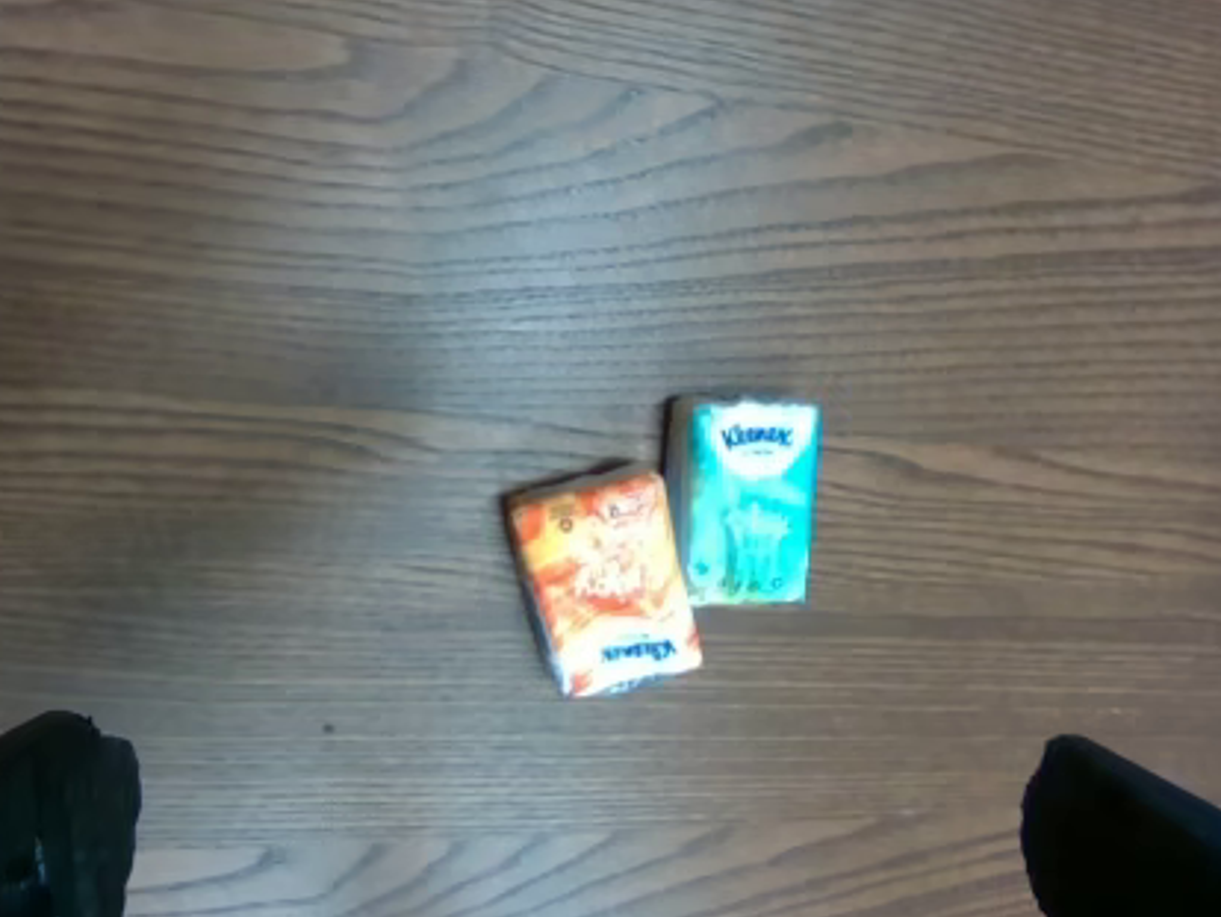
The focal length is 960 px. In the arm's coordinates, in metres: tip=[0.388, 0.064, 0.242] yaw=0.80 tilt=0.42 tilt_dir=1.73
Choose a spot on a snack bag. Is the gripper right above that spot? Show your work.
Snack bag: pixel (591, 535)
Where the gripper would land: (388, 444)
Offset right in the image ≈ 0.065 m
Offset up in the image ≈ -0.029 m
Image right, in the arm's axes = (cos(yaw), sin(yaw)) = (cos(0.80), sin(0.80)) = (0.697, 0.717)
Image up, in the arm's axes = (-sin(yaw), cos(yaw)) = (-0.717, 0.697)
Move = offset right × image right + offset up × image up = 0.065 × (0.697, 0.717) + (-0.029) × (-0.717, 0.697) = (0.066, 0.026) m
Goal = tip + move = (0.388, 0.064) + (0.066, 0.026) = (0.454, 0.090) m
Distance to move = √(0.066² + 0.026²) = 0.071 m
Lined up (within 0.02 m)? 0.071 ≥ 0.02, so no
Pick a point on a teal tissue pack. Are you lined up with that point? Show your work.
Teal tissue pack: pixel (741, 443)
Where the gripper would land: (388, 444)
Offset right in the image ≈ 0.119 m
Offset up in the image ≈ 0.001 m
Image right, in the arm's axes = (cos(yaw), sin(yaw)) = (cos(0.80), sin(0.80)) = (0.697, 0.717)
Image up, in the arm's axes = (-sin(yaw), cos(yaw)) = (-0.717, 0.697)
Move = offset right × image right + offset up × image up = 0.119 × (0.697, 0.717) + 0.001 × (-0.717, 0.697) = (0.082, 0.086) m
Goal = tip + move = (0.388, 0.064) + (0.082, 0.086) = (0.470, 0.150) m
Distance to move = √(0.082² + 0.086²) = 0.119 m
Lined up (within 0.02 m)? 0.119 ≥ 0.02, so no
